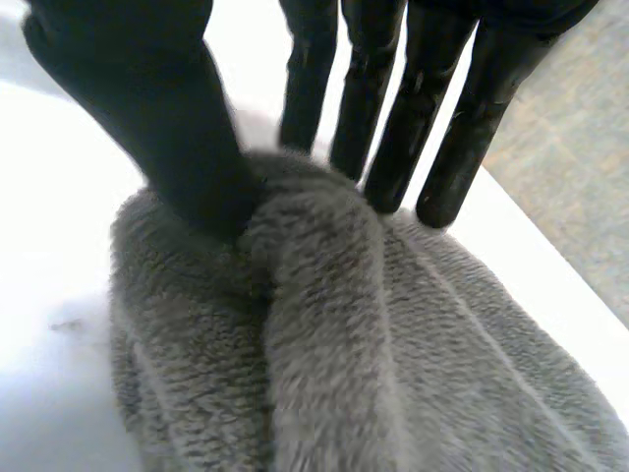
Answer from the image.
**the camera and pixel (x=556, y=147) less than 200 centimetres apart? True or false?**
True

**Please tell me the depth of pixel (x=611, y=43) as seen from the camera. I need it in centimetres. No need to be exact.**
Roughly 65 centimetres.

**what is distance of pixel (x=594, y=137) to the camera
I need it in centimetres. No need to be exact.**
The camera is 64 centimetres from pixel (x=594, y=137).

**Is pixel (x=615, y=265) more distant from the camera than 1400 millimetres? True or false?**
False

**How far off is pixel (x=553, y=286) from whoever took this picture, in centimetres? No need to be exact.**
Approximately 51 centimetres.

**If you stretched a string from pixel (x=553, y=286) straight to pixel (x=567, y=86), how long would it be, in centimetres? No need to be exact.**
I'd say 41 centimetres.

